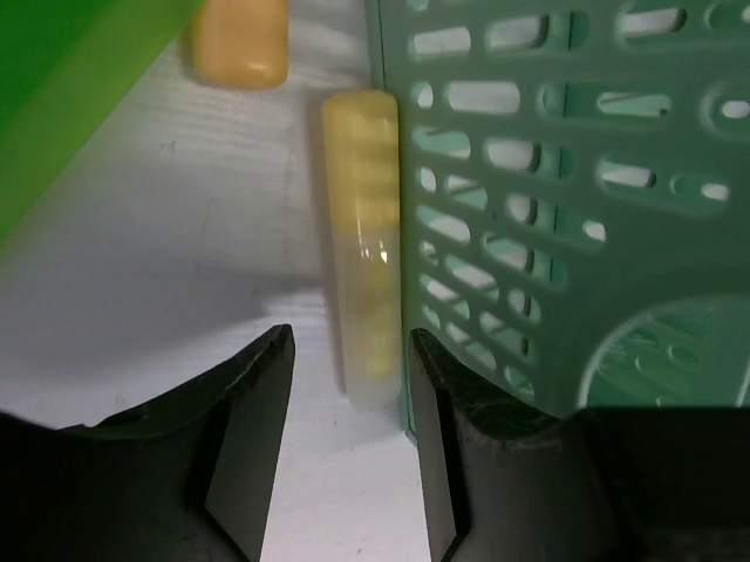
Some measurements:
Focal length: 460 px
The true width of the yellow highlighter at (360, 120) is 22 mm.
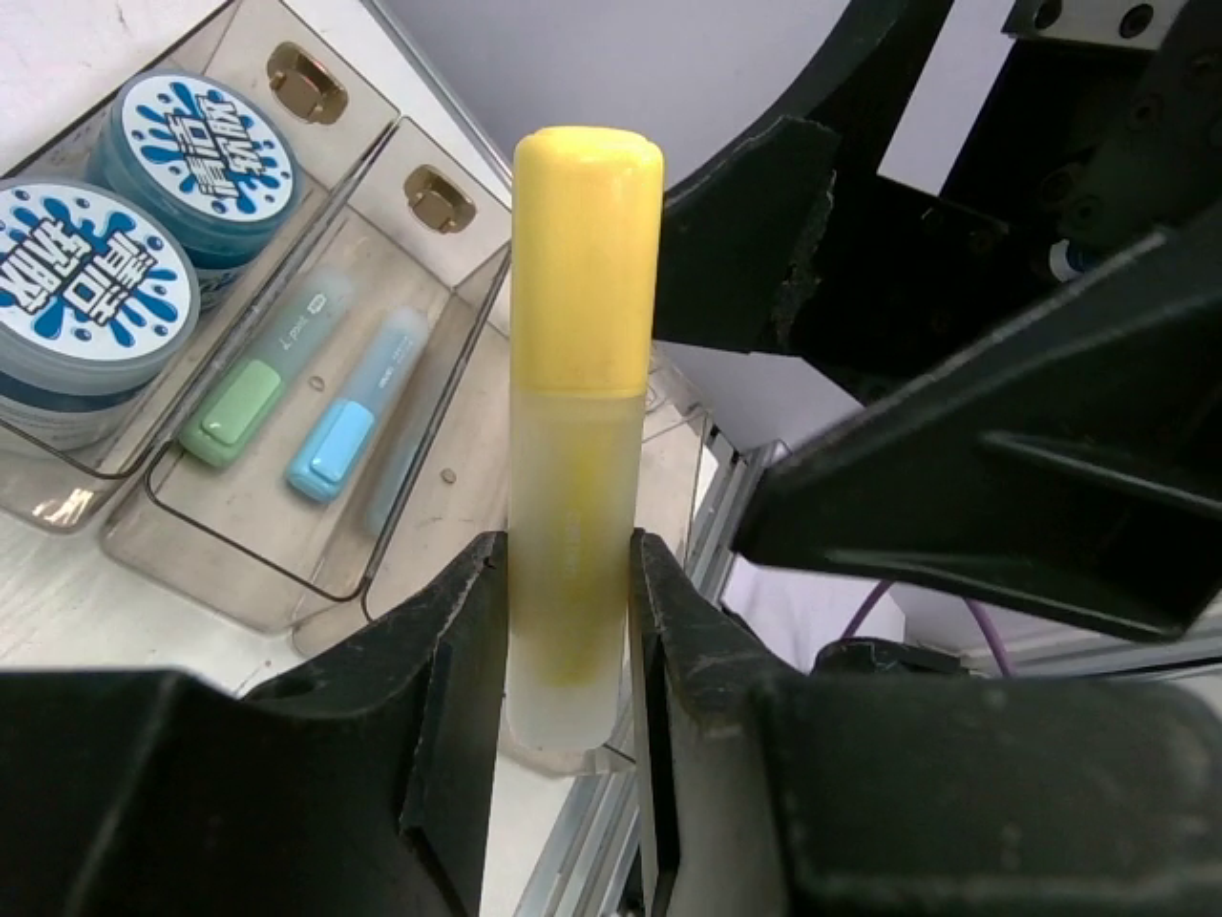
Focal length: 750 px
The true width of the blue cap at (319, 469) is 23 mm.
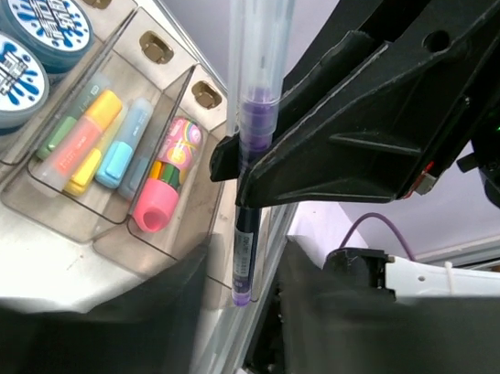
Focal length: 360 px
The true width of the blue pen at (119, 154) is 22 mm.
